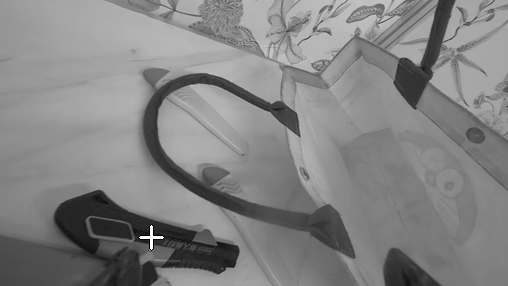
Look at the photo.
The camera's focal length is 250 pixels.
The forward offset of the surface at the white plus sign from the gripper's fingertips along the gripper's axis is 7.8 cm.
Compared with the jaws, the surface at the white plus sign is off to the left.
